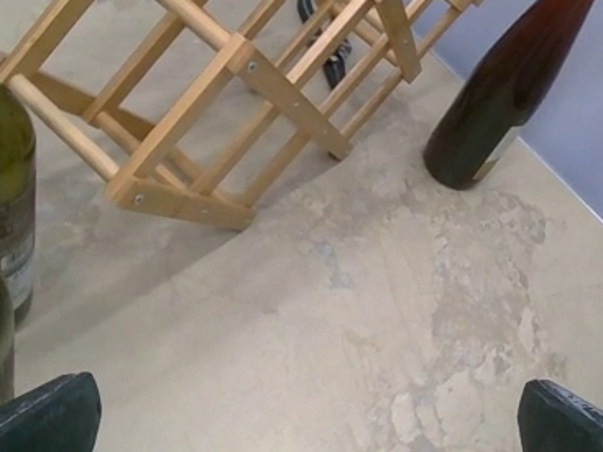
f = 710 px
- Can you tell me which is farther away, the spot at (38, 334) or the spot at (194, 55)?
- The spot at (194, 55), it's more distant.
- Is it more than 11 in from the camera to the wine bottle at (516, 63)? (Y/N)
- Y
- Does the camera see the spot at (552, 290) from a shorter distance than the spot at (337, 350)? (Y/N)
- N
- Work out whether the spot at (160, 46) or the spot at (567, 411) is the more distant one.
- The spot at (160, 46) is farther.
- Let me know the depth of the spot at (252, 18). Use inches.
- Approximately 25.4 in.
